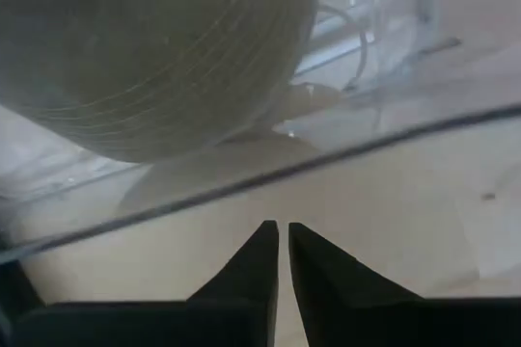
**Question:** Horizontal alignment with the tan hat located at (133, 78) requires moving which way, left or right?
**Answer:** left

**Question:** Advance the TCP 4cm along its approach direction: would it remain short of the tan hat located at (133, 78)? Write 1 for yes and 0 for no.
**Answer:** 0

